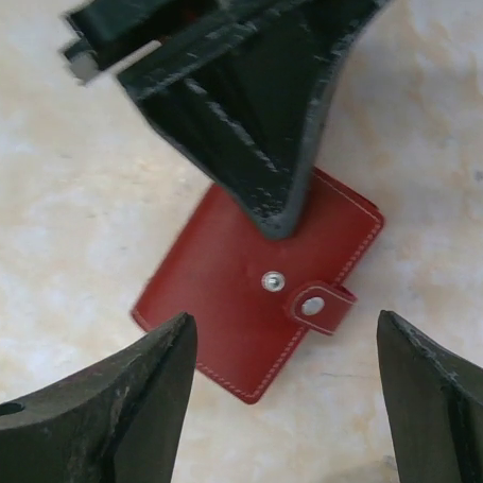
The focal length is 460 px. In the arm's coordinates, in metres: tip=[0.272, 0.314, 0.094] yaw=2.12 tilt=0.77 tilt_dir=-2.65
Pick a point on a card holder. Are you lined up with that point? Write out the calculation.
Card holder: at (221, 287)
Going straight down, the gripper lands at: (281, 291)
Error right in the picture ≈ -0.026 m
Error up in the picture ≈ 0.002 m
Picture right, in the arm's axes = (cos(yaw), sin(yaw)) = (cos(2.12), sin(2.12)) = (-0.522, 0.853)
Picture up, in the arm's axes = (-sin(yaw), cos(yaw)) = (-0.853, -0.522)
Move = error right × picture right + error up × picture up = -0.026 × (-0.522, 0.853) + 0.002 × (-0.853, -0.522) = (0.012, -0.023) m
Target = tip + move = (0.272, 0.314) + (0.012, -0.023) = (0.284, 0.291) m
Distance to move = √(0.012² + (-0.023)²) = 0.026 m
Lined up (within 0.02 m)? 0.026 ≥ 0.02, so no
